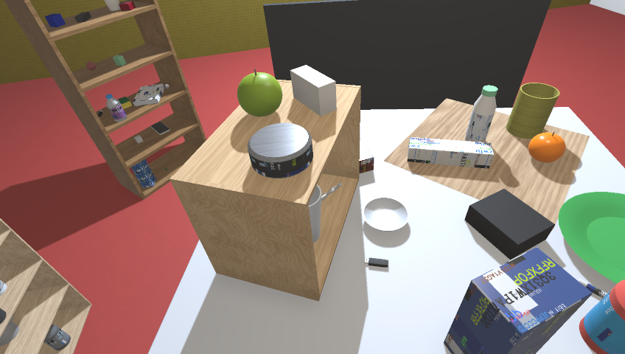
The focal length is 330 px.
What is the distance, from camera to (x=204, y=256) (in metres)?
0.622

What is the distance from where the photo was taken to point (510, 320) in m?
0.327

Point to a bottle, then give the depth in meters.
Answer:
[482,115], 0.753 meters

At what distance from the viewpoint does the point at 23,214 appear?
6.596 feet

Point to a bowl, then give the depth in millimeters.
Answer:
(385, 214), 659 millimeters

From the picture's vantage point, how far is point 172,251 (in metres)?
1.713

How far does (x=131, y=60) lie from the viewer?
1.785m

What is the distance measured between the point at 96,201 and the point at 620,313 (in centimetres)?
238.5

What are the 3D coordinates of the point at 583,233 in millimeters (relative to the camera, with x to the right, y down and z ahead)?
(483, 101, 586)

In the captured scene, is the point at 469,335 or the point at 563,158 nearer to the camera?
the point at 469,335

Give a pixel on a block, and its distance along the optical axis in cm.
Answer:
(314, 90), 50.9 cm

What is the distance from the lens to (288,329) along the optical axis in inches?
19.96

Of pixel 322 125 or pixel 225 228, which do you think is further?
pixel 322 125

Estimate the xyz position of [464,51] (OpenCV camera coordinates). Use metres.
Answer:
(0.526, -0.431, 1.135)

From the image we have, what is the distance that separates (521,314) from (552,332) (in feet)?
0.363

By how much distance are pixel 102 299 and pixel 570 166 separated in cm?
184.8

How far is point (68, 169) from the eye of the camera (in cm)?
232.3

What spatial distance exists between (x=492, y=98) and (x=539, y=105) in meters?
0.119

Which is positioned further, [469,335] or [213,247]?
[213,247]

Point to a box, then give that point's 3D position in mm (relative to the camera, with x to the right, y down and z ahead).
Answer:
[508,223], at (341, 80, 571)

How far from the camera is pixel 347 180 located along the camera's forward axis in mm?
739
